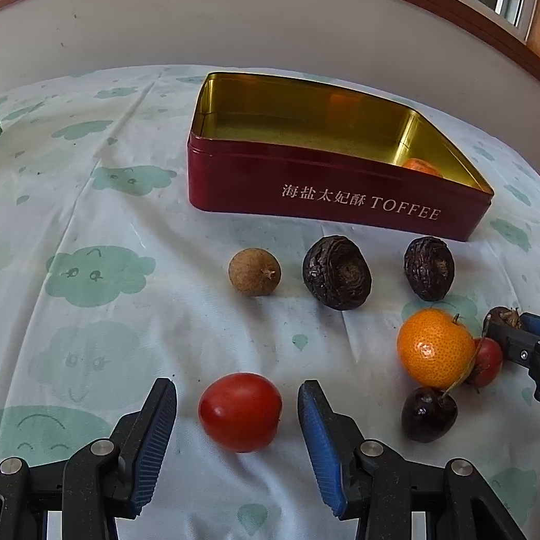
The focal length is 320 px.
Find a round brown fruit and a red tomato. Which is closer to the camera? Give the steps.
Round brown fruit: pixel (255, 272), depth ≈ 14.9 cm
Red tomato: pixel (239, 412), depth ≈ 10.5 cm
Compare the depths: 10.5 < 14.9
Closer to the camera: red tomato
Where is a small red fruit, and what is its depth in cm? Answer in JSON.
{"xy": [488, 360], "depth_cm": 12.6}
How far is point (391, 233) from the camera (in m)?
0.206
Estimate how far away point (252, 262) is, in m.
0.150
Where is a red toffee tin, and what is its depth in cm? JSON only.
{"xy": [338, 197], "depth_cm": 19.0}
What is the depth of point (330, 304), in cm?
15.4
